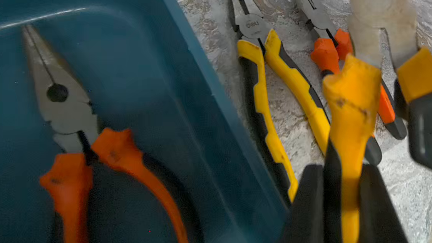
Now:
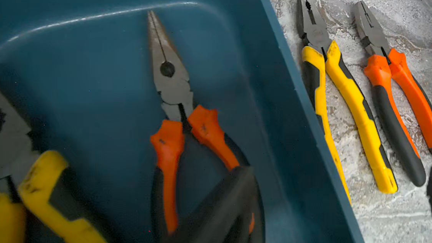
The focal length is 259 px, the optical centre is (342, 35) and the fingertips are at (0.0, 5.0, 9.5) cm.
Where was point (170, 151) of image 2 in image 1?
[68, 190]
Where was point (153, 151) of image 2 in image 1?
[47, 194]
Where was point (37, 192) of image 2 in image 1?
out of view
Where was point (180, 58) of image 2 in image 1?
[74, 77]
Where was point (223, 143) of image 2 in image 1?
[141, 167]
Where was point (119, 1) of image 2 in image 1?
out of view
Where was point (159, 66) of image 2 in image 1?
[46, 90]
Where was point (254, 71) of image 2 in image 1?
[176, 76]
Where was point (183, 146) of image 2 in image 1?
[90, 180]
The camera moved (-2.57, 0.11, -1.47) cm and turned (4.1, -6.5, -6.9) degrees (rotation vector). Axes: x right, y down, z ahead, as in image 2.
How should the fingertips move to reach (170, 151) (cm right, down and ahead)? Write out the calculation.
In image 1: (68, 190)
Lens distortion: small
Without the rotation = (68, 190) rotated by (-4.1, 6.5, 6.9) degrees = (99, 167)
Disparity in x = 99 - 170 = -71 px
Pixels from centre = 99 - 342 = -243 px
Depth = (focal length * move right - pixels from centre * move ahead) / disparity = (259 * (-2.57) - (-243) * (-1.47)) / (-71) = (-665.63 - 357.21) / (-71) = -1022.84 / (-71) = 14.4 cm
Right of the camera ~ -9.6 cm
Down from the camera ~ 6.1 cm
Offset = (right, down, depth) - fingertips = (-9.6, 6.1, 14.4) - (0.0, 5.0, 9.5) = (-9.6, 1.1, 4.9) cm
Would the fingertips close on that exact spot? no
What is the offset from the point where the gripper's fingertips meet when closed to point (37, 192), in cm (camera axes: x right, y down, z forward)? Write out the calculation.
In image 1: out of view, so can't triangulate
Depth ~ 12.3 cm
Right of the camera ~ -14.5 cm
Down from the camera ~ 7.1 cm
Offset = (right, down, depth) - fingertips = (-14.5, 7.1, 12.3) - (0.0, 5.0, 9.5) = (-14.5, 2.1, 2.8) cm
Would the fingertips close on that exact spot? no
